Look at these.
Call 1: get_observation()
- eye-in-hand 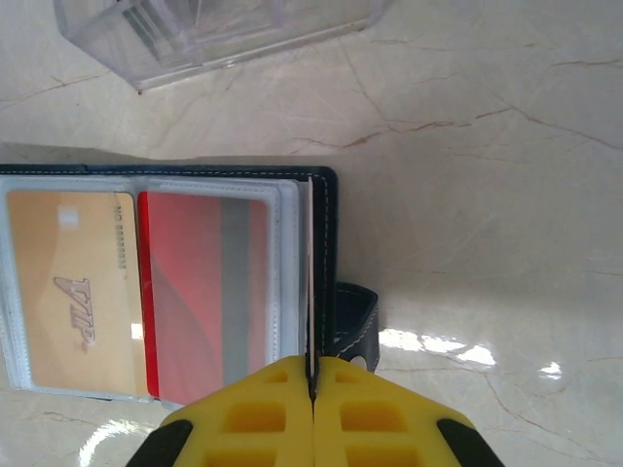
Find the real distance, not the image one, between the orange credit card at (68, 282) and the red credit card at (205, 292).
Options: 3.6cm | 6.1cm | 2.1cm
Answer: 6.1cm
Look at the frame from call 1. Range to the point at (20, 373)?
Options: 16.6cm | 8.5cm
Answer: 16.6cm
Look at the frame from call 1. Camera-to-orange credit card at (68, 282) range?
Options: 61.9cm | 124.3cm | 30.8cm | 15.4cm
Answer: 15.4cm
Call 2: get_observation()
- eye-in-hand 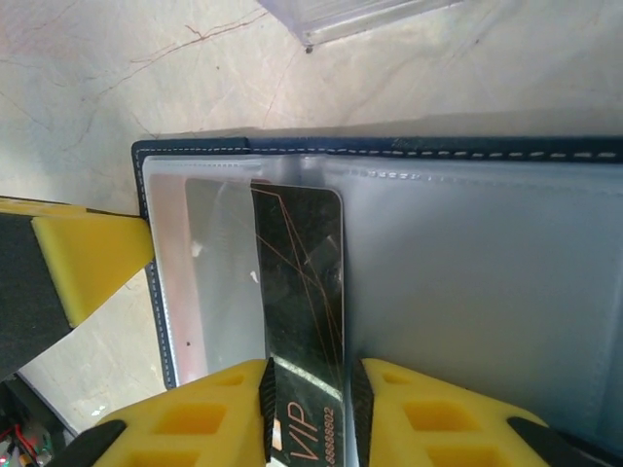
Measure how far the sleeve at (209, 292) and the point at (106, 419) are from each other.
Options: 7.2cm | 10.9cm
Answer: 7.2cm
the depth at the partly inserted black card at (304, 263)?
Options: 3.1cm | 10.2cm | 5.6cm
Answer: 10.2cm
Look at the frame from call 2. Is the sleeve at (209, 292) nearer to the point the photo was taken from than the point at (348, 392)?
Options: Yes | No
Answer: No
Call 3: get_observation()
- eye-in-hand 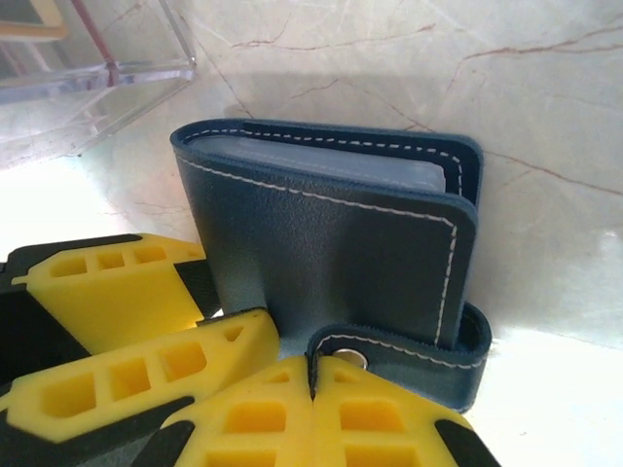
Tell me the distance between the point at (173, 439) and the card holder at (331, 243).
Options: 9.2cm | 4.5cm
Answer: 4.5cm
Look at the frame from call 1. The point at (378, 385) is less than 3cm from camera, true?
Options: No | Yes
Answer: No
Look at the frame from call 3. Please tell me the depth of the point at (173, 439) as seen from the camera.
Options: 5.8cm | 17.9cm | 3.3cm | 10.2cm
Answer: 5.8cm
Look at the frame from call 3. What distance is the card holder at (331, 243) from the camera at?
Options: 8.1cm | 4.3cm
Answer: 8.1cm
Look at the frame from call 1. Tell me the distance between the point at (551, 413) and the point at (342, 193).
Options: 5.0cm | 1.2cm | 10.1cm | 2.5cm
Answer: 10.1cm
